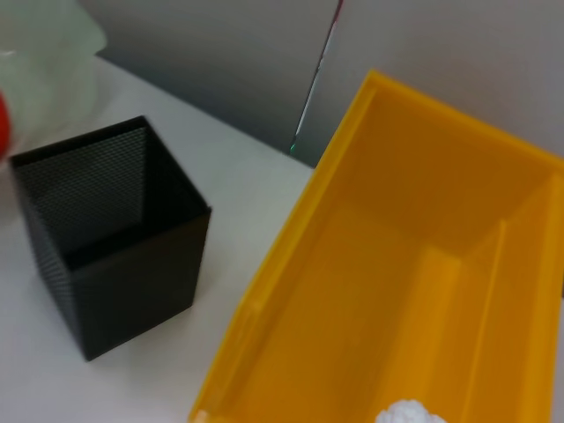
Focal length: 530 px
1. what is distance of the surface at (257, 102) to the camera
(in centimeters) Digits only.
48.2
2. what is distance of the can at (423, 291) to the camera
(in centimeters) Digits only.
39.5
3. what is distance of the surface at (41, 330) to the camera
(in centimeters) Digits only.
32.0
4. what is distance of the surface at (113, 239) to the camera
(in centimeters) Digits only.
35.6
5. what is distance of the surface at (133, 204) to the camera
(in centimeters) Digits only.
34.2
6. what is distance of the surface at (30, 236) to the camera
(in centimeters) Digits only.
29.8
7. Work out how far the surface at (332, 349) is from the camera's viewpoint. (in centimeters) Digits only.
35.2
